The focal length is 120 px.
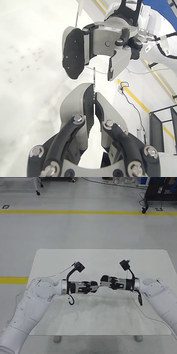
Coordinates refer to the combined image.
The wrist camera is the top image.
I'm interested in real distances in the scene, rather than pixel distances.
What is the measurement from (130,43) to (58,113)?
0.212m

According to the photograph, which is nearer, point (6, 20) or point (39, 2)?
point (6, 20)

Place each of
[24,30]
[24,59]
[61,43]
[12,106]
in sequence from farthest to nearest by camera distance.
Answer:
[61,43], [24,30], [24,59], [12,106]

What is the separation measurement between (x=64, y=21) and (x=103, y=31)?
331 mm

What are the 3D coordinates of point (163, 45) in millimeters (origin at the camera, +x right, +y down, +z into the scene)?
(146, -85, 217)

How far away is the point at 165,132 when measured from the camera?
8.202 feet

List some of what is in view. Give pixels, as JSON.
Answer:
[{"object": "thin silver metal key", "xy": [94, 78]}]

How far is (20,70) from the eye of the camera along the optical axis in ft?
0.841

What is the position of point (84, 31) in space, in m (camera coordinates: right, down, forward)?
(-0.005, -0.077, 0.161)

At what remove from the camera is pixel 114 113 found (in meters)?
0.103

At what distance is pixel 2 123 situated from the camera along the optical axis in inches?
7.85

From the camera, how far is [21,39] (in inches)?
11.23

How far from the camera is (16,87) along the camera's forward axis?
23.8cm

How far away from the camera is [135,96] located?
217.3cm

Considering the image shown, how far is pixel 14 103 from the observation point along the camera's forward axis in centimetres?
22.4

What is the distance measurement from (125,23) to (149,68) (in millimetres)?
3671

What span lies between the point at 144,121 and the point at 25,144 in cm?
220.2

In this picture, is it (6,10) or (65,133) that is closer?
(65,133)
